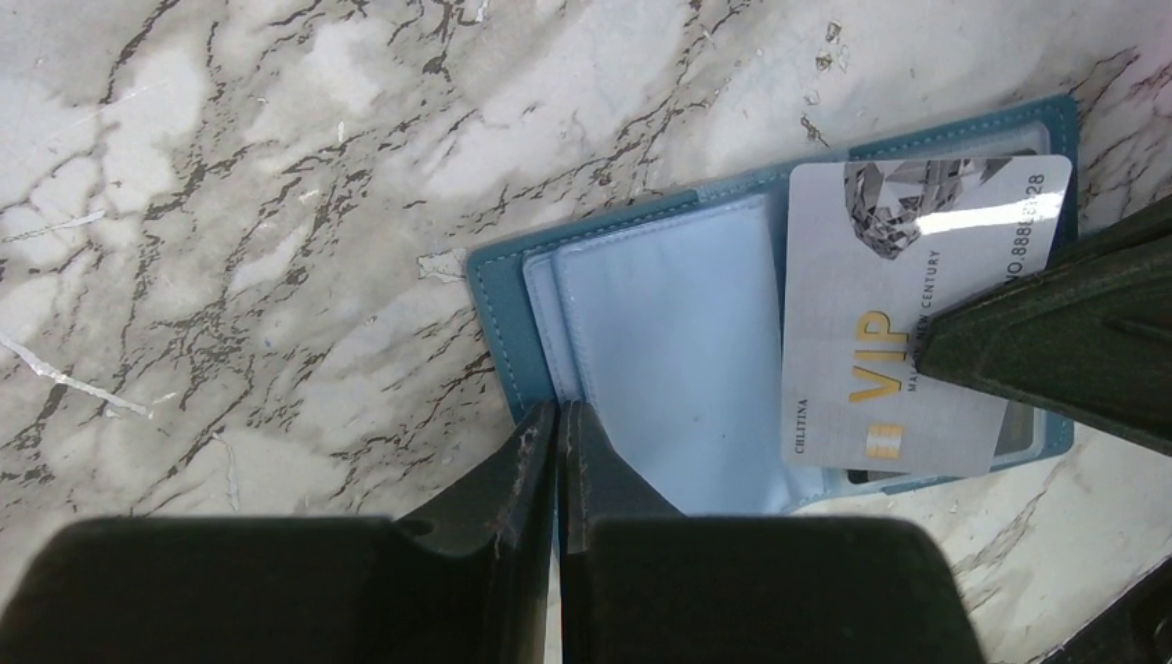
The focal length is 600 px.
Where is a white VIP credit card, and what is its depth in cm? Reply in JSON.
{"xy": [917, 231], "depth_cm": 13.9}
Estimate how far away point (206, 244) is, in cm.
12.4
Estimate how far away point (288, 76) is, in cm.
12.0
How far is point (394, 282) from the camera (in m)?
0.136
